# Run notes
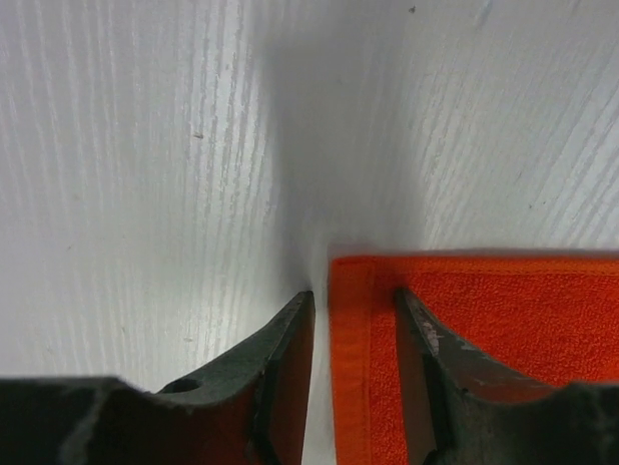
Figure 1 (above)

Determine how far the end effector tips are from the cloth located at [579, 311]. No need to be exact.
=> approx. 8 cm
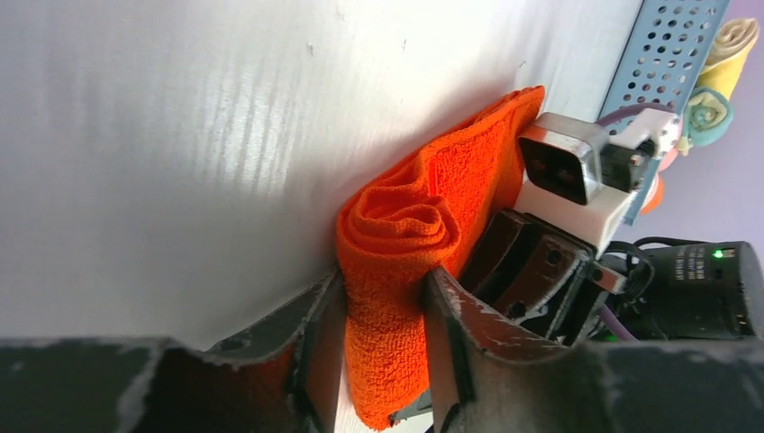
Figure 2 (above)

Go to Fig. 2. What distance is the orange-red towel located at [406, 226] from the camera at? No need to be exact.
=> approx. 13 cm
